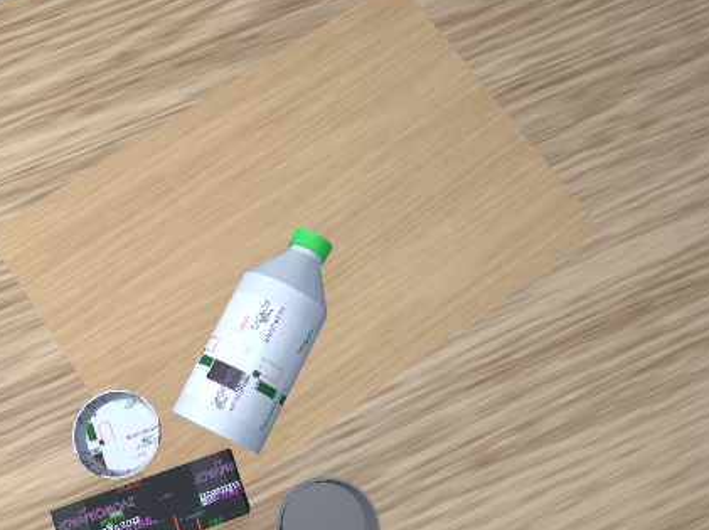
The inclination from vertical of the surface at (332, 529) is 90°.
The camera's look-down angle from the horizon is 73°.
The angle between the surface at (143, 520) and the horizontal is 0°.
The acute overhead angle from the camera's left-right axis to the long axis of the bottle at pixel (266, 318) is 65°.
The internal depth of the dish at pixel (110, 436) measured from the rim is 0.021 meters.
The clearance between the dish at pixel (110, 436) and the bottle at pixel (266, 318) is 0.013 meters.
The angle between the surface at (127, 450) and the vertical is 90°.
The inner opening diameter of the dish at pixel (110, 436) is 0.060 meters.
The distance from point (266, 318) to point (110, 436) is 0.154 meters.
